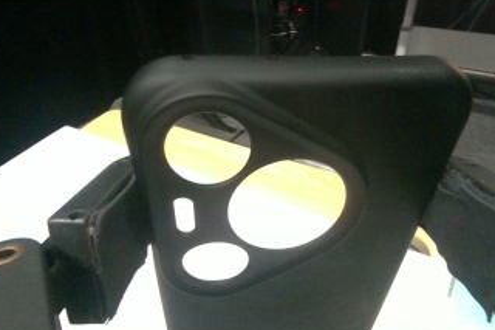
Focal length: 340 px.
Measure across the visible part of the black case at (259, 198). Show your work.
Physical size ≈ 7.0 cm
Edges: (144, 198), (430, 198)
Size in pixels = 430 - 144 = 286 px
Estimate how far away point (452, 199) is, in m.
0.079
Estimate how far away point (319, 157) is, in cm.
7.5
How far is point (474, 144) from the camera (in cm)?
143.3
